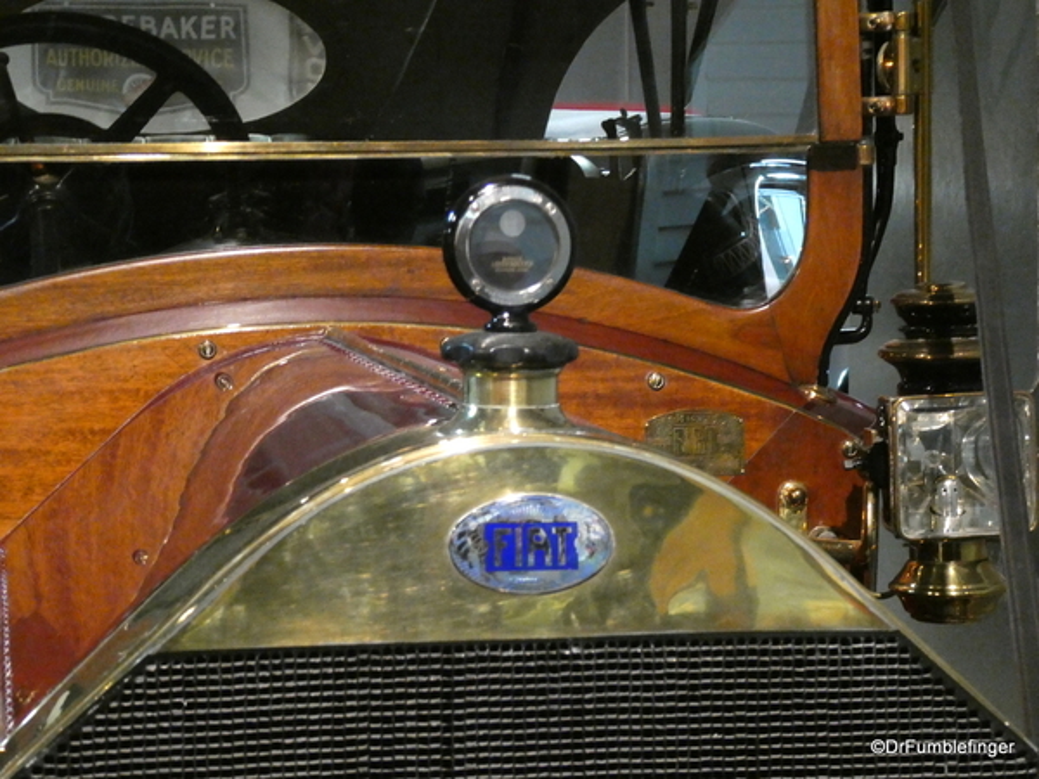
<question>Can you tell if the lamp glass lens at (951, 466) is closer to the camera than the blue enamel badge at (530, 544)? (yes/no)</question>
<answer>no</answer>
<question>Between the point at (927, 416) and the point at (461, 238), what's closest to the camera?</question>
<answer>point at (461, 238)</answer>
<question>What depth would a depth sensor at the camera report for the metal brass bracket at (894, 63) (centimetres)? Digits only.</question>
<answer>187</answer>
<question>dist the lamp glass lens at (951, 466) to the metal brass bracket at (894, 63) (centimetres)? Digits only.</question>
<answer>40</answer>
